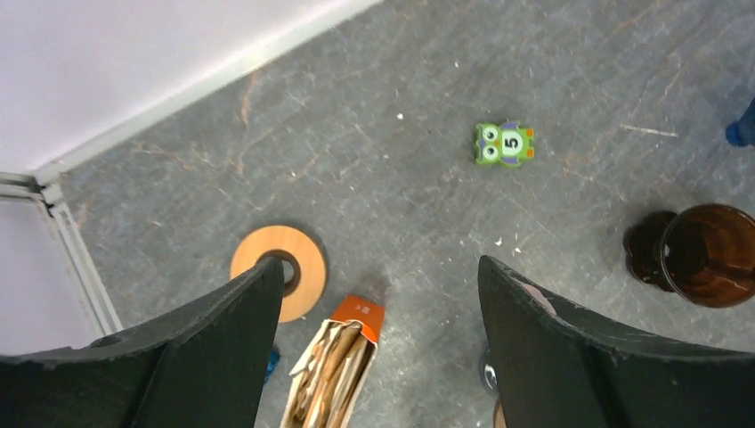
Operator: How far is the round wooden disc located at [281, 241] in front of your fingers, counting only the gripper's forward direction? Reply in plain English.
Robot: Along the gripper's pointing direction, the round wooden disc located at [281, 241] lies ahead of the fingertips by 19.9 cm.
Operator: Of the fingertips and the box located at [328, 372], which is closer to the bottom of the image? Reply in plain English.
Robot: The box located at [328, 372] is closer to the bottom edge than the fingertips.
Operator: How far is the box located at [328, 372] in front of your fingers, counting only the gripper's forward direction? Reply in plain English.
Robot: Along the gripper's pointing direction, the box located at [328, 372] lies ahead of the fingertips by 4.0 cm.
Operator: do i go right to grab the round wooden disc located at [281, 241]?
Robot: no
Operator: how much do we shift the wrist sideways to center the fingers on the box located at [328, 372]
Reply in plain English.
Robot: The left/right gap between the gripper fingers and the box located at [328, 372] measures 5.1 cm left.
